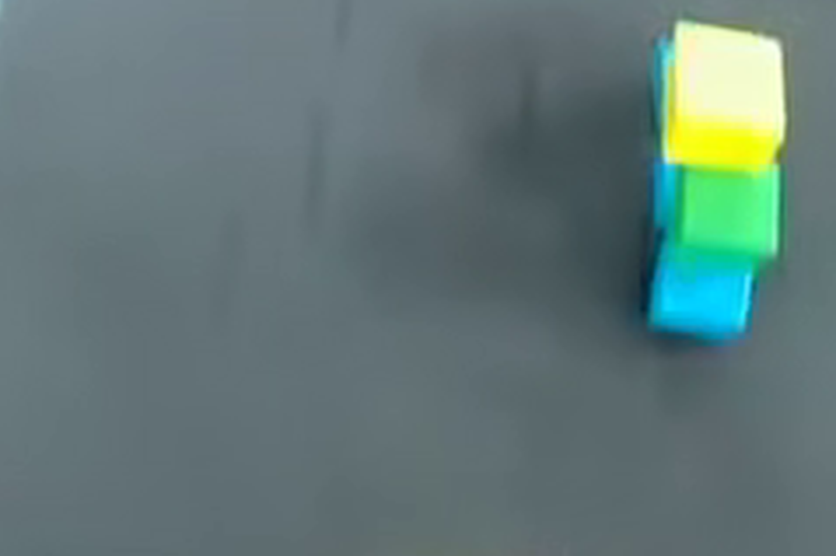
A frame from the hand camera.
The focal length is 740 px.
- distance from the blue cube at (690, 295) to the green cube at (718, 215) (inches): 1.4
